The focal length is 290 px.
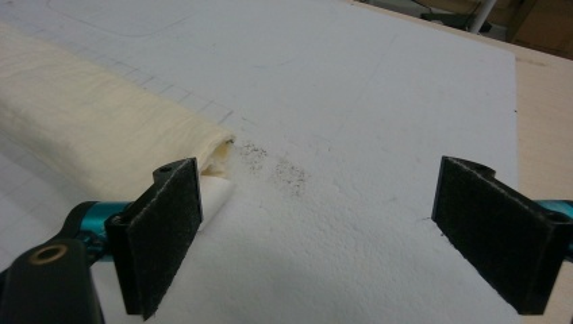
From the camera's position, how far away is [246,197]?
16.8 centimetres

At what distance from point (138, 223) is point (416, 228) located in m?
0.146

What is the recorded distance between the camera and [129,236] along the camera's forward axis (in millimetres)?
61

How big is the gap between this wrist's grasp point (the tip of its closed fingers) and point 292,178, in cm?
6.8

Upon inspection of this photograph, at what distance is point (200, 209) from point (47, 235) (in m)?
0.100

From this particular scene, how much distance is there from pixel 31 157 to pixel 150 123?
0.071 metres

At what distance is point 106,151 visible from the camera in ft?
0.553

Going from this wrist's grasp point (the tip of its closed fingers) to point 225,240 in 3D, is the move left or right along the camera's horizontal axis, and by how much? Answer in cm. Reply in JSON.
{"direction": "left", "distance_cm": 4.0}

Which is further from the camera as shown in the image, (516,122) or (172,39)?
(172,39)

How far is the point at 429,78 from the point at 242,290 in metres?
0.244

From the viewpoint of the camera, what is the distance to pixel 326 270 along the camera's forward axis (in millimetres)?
143

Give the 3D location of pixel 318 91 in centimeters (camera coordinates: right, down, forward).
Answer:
(2.6, -5.8, 24.3)

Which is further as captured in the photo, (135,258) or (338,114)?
(338,114)

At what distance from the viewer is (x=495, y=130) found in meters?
0.226

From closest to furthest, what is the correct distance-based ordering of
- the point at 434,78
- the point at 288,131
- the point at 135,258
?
the point at 135,258
the point at 288,131
the point at 434,78

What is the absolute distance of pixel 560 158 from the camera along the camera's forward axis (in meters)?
0.213

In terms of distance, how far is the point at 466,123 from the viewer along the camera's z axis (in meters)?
0.230

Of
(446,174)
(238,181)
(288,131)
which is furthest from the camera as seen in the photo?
(288,131)

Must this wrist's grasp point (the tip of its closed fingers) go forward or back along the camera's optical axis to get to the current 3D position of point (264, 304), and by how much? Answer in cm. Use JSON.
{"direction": "forward", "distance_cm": 1.9}

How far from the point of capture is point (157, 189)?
0.076 m

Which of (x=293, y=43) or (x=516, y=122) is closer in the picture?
(x=516, y=122)

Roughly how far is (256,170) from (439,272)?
114 mm

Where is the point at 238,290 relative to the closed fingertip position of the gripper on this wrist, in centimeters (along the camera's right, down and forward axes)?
(-3.1, 5.3, 2.1)

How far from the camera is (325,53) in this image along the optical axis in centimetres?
28.5

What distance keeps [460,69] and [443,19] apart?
6.647 ft

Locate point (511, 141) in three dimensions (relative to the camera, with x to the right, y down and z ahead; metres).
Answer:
(0.170, -0.015, 0.220)

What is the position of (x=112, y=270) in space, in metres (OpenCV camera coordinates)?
(-0.076, 0.048, 0.127)
